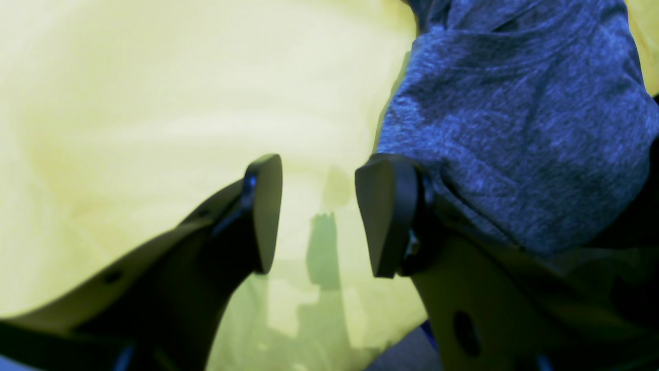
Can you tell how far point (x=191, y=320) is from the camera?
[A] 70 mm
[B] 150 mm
A
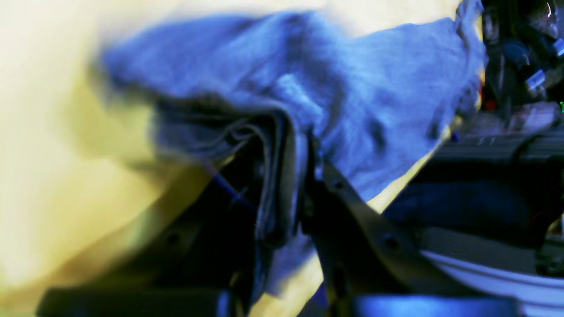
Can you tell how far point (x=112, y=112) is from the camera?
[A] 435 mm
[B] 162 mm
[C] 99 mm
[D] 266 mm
C
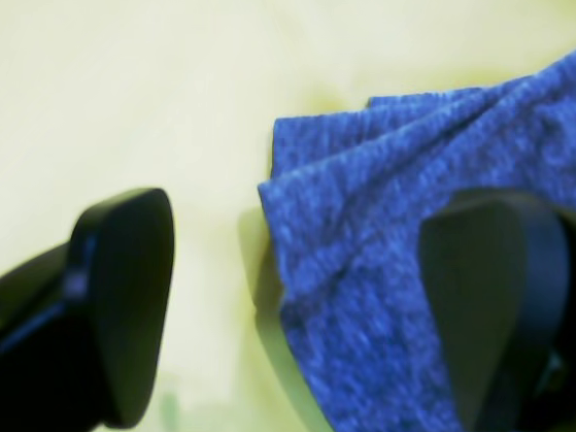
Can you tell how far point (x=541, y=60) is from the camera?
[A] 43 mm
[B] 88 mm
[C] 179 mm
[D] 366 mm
C
